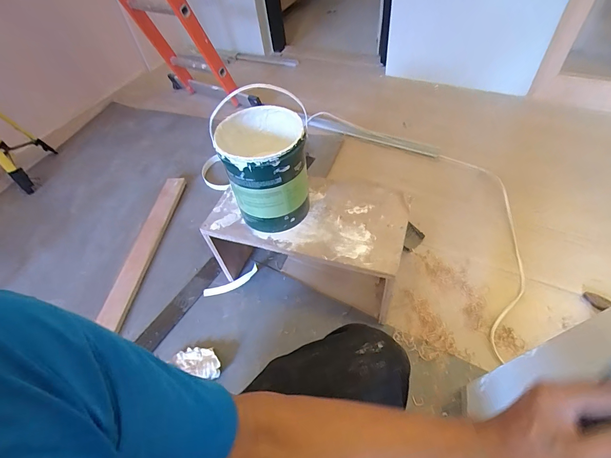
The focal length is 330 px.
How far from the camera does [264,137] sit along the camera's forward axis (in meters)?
0.715

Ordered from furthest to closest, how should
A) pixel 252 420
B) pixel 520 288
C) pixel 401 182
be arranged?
pixel 401 182, pixel 520 288, pixel 252 420

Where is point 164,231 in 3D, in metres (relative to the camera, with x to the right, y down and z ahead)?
(-0.449, 0.007, 1.056)

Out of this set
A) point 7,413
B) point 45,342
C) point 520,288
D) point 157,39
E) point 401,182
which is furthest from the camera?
point 157,39

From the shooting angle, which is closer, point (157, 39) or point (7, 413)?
point (7, 413)

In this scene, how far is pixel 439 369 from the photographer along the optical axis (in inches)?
29.53

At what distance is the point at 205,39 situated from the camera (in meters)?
1.185

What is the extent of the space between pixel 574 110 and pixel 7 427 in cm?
160.6

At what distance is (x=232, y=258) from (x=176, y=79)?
3.354ft

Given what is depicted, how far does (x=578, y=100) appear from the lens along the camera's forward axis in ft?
3.927

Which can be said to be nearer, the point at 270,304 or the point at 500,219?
the point at 270,304

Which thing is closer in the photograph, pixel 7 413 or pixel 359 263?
pixel 7 413

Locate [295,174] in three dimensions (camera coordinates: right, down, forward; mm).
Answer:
(-19, -105, 639)

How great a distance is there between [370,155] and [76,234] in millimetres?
1116

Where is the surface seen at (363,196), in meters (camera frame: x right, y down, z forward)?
(0.138, -0.077, 0.794)

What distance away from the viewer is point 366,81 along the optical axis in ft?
5.030

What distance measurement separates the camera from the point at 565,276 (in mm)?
856

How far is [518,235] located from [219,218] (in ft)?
2.697

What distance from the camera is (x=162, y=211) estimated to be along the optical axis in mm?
1081

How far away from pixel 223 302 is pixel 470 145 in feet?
3.430

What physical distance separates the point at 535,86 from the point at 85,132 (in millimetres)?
1842

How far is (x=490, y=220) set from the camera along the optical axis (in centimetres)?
99.6

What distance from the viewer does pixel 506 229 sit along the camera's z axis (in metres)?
0.961
